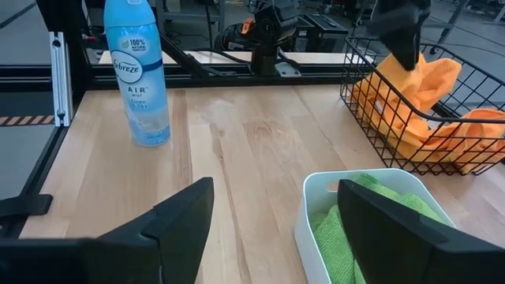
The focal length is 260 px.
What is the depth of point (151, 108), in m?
0.341
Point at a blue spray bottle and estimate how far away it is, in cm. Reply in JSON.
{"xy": [143, 76], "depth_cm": 30.9}
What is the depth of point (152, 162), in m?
0.365
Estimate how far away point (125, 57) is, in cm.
29.1
